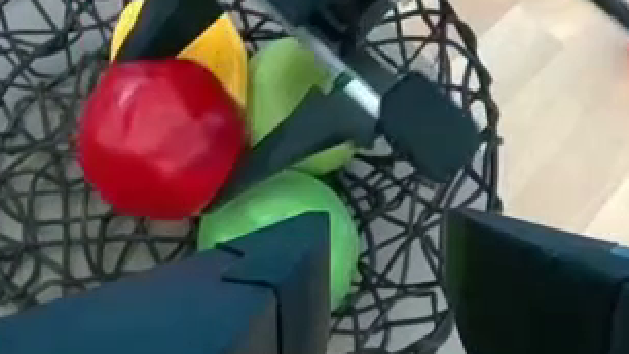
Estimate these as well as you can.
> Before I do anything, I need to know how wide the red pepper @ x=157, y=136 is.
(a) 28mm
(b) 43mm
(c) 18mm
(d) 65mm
(d) 65mm
